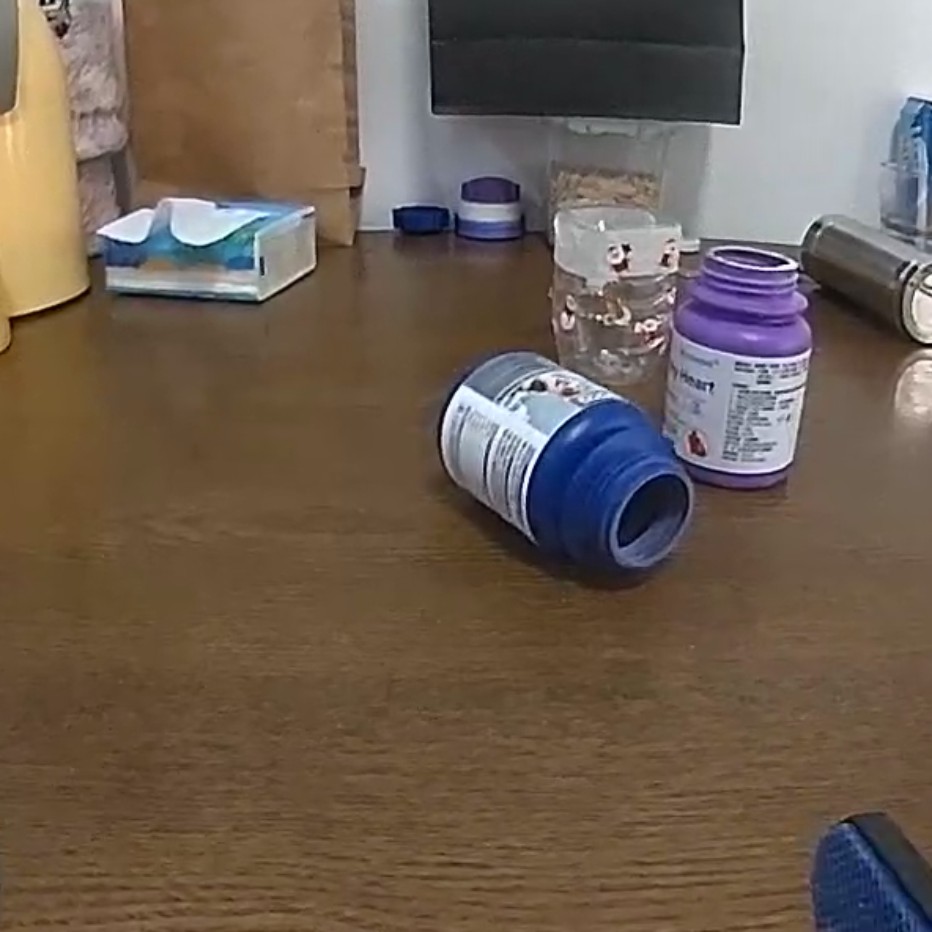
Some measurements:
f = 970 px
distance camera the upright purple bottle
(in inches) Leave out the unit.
15.5
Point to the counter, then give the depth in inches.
(x=251, y=732), 11.3 in
